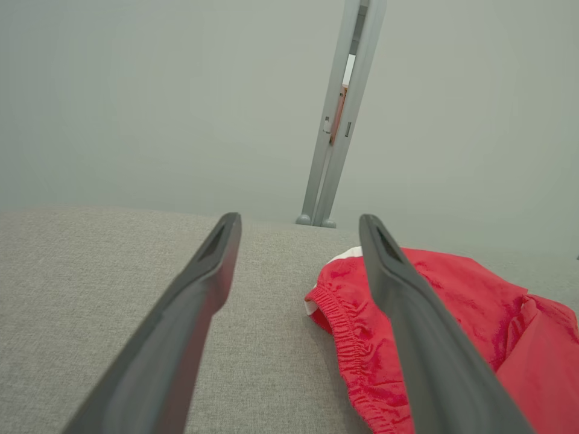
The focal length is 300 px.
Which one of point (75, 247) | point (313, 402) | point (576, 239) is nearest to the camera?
point (313, 402)

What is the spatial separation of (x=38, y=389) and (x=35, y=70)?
0.663m

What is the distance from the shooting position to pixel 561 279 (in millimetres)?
463

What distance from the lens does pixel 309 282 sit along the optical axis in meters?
0.337

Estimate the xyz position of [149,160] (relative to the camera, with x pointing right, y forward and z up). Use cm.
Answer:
(-32.9, 68.5, 13.5)

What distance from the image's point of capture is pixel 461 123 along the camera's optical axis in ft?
2.335

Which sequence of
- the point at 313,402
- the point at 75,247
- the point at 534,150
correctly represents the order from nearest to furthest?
the point at 313,402 → the point at 75,247 → the point at 534,150

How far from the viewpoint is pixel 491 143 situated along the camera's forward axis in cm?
74.4

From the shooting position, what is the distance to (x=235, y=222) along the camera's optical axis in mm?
99

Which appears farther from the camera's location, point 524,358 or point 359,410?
point 524,358

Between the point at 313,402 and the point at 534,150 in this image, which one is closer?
the point at 313,402

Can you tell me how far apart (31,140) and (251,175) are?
0.500 meters

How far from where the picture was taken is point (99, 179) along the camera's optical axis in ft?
2.278

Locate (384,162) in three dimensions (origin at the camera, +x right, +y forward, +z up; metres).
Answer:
(0.241, 0.739, 0.139)

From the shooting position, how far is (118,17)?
1.789ft

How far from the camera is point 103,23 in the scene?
1.795ft

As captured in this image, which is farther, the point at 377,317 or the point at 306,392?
the point at 377,317

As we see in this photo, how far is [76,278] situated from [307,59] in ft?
1.890

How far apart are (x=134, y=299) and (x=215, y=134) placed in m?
0.481

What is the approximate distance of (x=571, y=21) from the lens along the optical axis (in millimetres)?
621

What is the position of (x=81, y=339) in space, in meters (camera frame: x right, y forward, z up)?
(-0.164, 0.230, -0.097)

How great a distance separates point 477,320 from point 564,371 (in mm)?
78

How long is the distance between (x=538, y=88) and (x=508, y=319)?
0.685 metres
